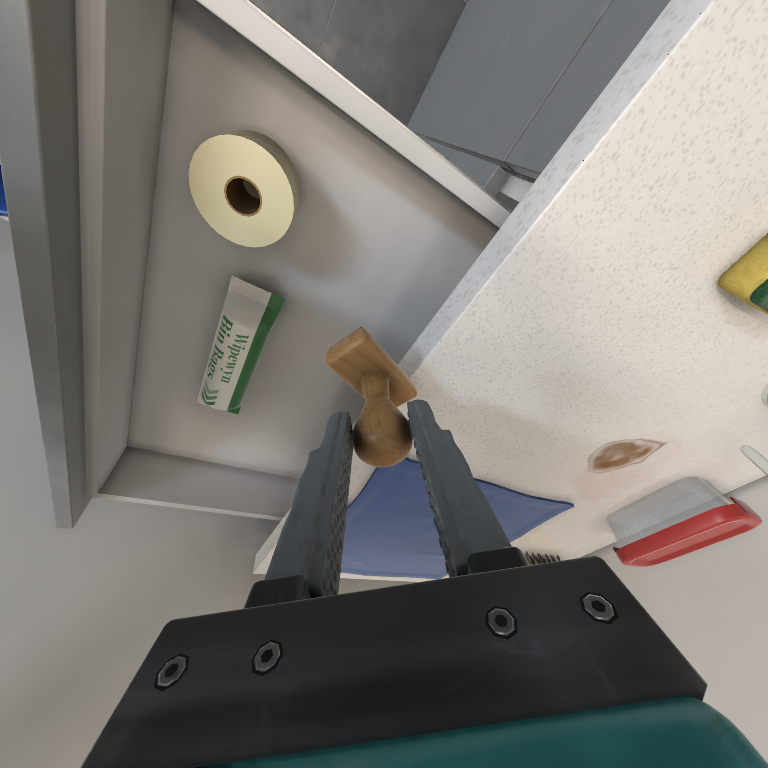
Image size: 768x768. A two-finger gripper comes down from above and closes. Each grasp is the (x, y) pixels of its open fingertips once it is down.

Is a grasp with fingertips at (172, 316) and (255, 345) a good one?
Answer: No

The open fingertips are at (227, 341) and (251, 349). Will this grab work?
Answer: No

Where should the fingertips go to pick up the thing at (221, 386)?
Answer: [[206, 334], [270, 356]]

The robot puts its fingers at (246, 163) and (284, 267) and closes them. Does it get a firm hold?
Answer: No

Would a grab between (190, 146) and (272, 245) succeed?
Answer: Yes

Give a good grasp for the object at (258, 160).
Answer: [[200, 129], [292, 236]]

